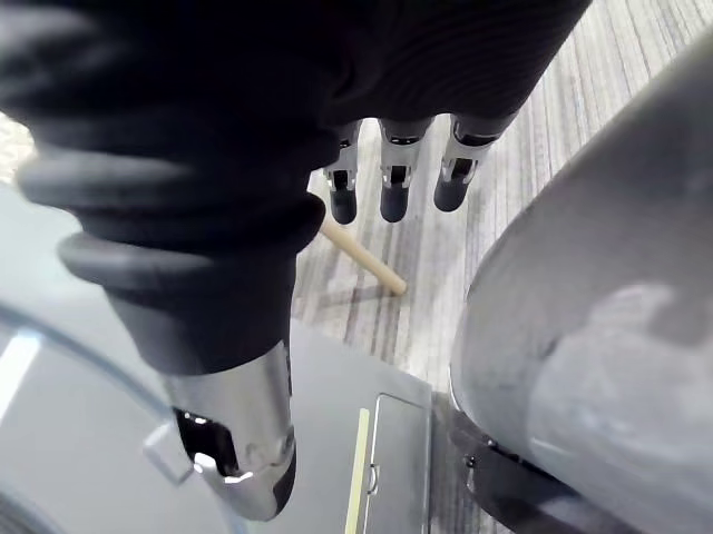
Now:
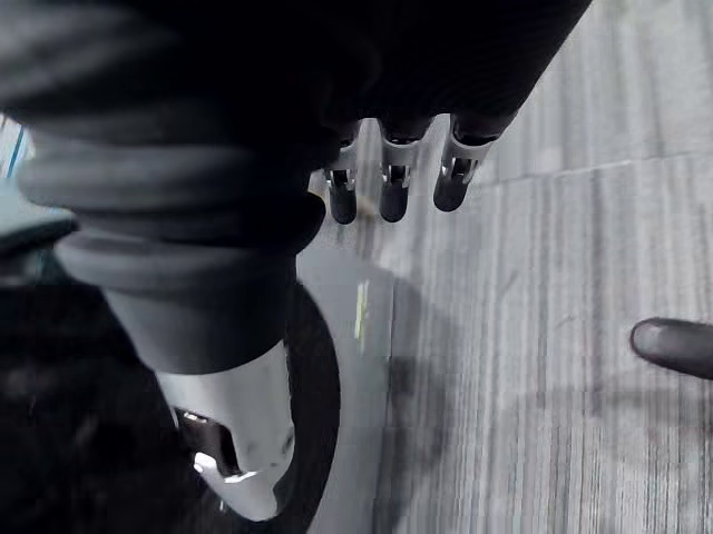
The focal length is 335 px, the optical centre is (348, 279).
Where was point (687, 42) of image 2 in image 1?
out of view
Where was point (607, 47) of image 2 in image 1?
out of view
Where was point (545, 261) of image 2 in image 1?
out of view
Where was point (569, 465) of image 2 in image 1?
out of view
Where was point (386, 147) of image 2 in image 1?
on the gripper
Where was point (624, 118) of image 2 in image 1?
out of view
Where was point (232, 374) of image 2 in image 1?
on the gripper
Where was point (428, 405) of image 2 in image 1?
out of view
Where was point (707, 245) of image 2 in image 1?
out of view
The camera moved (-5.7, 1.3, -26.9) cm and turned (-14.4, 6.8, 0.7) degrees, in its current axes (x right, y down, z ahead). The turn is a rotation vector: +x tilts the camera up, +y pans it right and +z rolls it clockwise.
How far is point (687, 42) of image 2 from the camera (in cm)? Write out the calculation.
In image 1: out of view, so can't triangulate
Depth ≈ 52.5 cm
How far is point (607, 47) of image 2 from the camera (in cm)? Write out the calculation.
In image 1: out of view, so can't triangulate
Depth ≈ 59.5 cm
